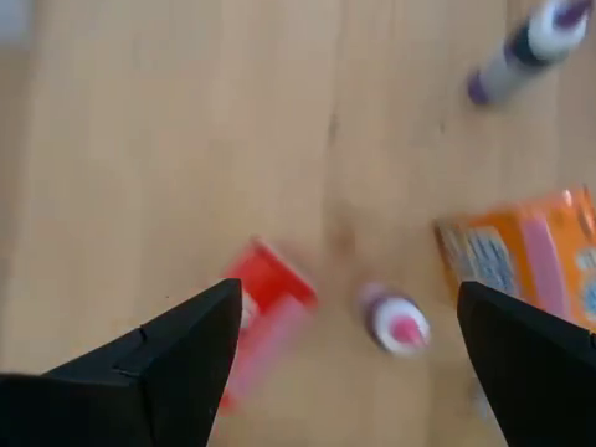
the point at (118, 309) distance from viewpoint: 31 cm.
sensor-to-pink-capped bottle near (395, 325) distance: 21 cm.
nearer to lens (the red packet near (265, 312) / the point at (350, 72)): The red packet near (265, 312).
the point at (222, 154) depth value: 32 cm.
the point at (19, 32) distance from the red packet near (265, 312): 31 cm.
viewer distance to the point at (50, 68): 32 cm.
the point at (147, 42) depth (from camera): 33 cm.
